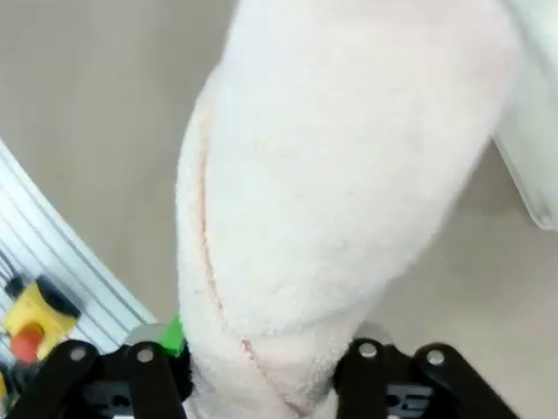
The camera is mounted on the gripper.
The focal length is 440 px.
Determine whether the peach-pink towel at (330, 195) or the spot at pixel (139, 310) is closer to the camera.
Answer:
For the peach-pink towel at (330, 195) versus the spot at pixel (139, 310), closer to the camera is the peach-pink towel at (330, 195).
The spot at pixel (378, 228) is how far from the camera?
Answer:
Seen from the camera, the spot at pixel (378, 228) lies at a depth of 0.083 metres.
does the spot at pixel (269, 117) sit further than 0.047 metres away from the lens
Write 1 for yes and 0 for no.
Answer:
1
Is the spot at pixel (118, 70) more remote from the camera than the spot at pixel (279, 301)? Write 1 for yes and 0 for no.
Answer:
1
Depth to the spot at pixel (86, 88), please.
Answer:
From the viewpoint of this photo, the spot at pixel (86, 88) is 0.295 metres away.
